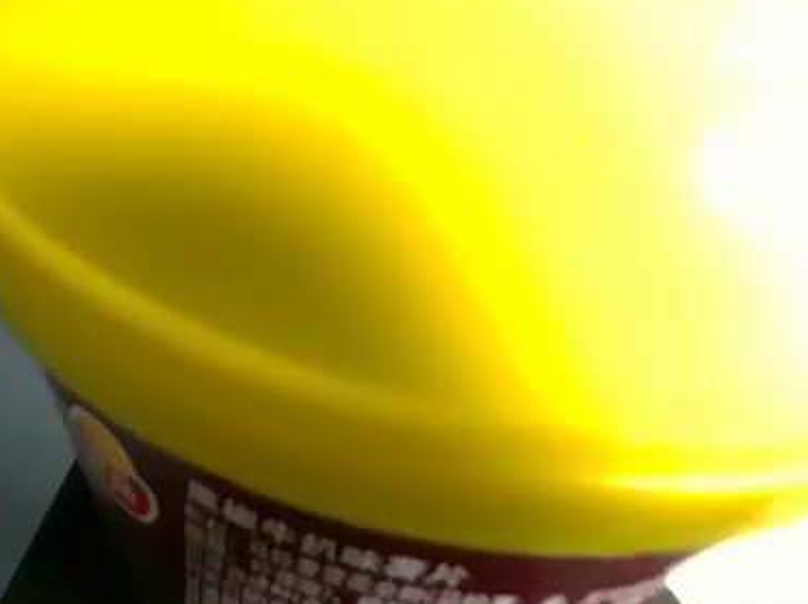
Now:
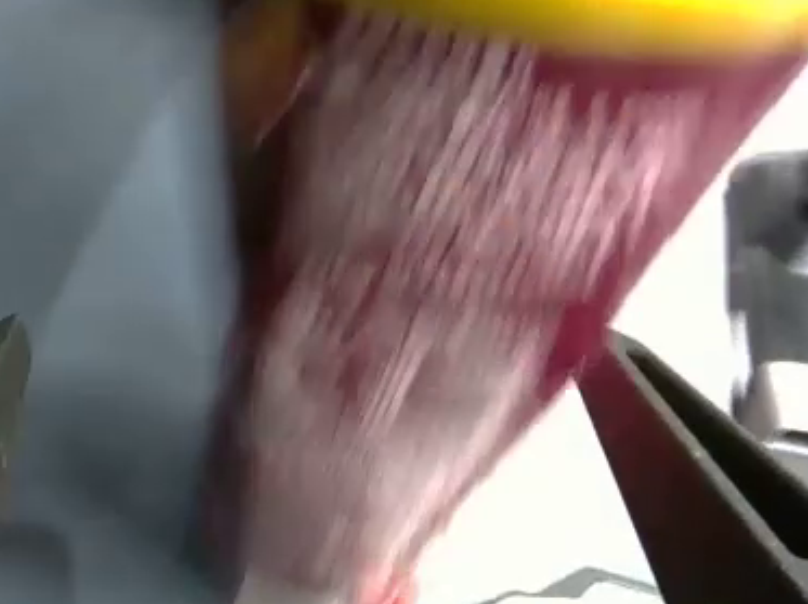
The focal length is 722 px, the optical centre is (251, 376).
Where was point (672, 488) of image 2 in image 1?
on the gripper
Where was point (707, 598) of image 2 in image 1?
on the gripper
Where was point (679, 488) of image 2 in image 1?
on the gripper
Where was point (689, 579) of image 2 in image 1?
on the gripper
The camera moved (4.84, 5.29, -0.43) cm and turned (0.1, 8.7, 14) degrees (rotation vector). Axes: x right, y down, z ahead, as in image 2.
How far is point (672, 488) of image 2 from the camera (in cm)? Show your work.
Match in image 1: it moves with the camera, so can't triangulate
Depth ≈ 9.7 cm
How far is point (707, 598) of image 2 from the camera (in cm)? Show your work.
Match in image 1: it moves with the camera, so can't triangulate
Depth ≈ 9.1 cm
